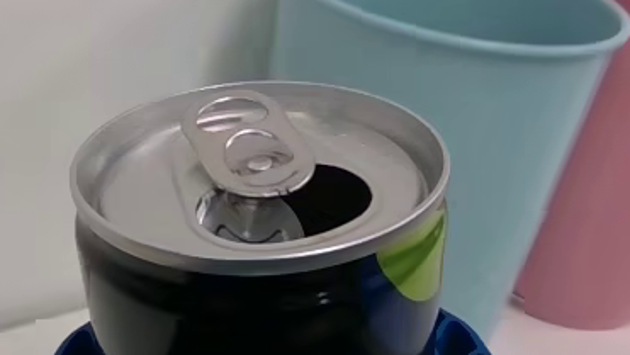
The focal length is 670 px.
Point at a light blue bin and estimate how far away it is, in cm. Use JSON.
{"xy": [508, 70], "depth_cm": 25.4}
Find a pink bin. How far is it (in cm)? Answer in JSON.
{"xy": [620, 209], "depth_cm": 38.7}
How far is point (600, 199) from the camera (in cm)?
38.6
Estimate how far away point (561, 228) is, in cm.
40.1
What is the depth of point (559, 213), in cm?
39.8
